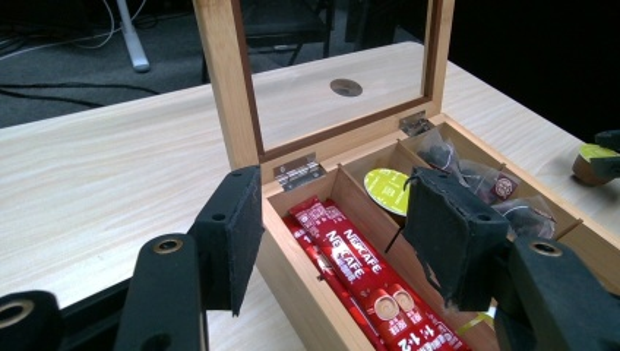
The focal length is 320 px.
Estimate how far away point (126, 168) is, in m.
0.318
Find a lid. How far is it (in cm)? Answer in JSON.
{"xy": [318, 106], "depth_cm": 24.6}
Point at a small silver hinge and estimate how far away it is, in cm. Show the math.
Location: (297, 171)
Edges: (294, 159), (304, 184)
Size in pixels = sqrt((304 - 294)**2 + (184 - 159)**2) = 27 px
Actual size ~ 2.0 cm
Distance from the camera = focal length * actual size / size in pixels = 320 * 2.0 / 27 = 23.7 cm
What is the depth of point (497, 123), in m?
0.467
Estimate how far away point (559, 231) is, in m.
0.261
